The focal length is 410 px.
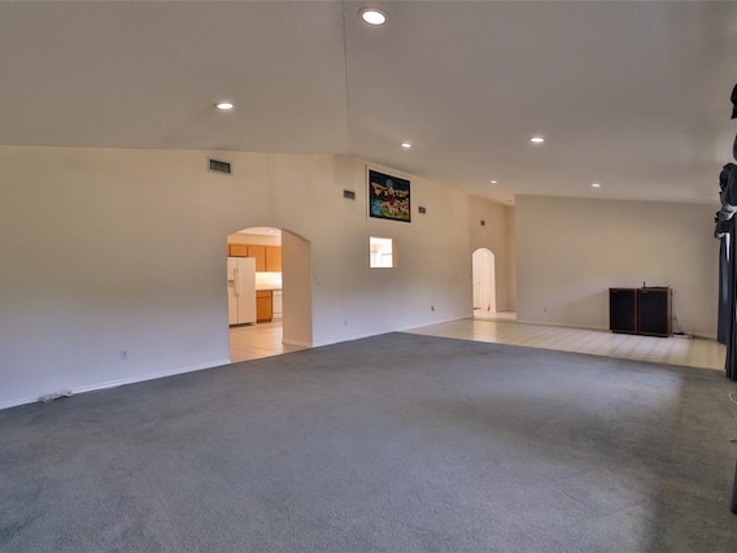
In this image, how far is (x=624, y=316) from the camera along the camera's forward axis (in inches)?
320

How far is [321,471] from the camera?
2705mm

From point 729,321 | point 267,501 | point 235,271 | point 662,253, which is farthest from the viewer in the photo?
point 235,271

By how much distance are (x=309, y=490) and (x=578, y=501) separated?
5.11 feet

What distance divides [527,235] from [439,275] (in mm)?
2317

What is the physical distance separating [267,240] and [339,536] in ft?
33.2

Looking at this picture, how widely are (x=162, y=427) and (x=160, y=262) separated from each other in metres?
2.52

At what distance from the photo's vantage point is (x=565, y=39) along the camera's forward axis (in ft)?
8.12

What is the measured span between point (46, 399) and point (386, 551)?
171 inches

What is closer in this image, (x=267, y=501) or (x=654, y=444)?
(x=267, y=501)

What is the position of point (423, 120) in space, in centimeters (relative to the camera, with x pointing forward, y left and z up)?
(461, -63, 178)

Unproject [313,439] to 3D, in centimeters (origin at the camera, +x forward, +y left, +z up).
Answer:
(324, 43, -129)

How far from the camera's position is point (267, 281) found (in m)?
11.7

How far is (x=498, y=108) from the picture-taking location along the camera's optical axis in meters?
3.84

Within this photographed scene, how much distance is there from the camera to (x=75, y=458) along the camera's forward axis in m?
3.00

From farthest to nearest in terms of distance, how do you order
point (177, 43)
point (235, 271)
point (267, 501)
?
1. point (235, 271)
2. point (177, 43)
3. point (267, 501)

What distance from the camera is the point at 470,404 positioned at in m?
3.98

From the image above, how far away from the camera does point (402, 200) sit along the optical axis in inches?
350

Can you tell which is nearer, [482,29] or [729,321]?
[482,29]

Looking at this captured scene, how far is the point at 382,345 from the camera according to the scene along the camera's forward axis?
23.3 ft

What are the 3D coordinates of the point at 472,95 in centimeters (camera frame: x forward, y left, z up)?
(361, -94, 162)

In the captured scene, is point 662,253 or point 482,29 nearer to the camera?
point 482,29

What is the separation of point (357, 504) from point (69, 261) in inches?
171
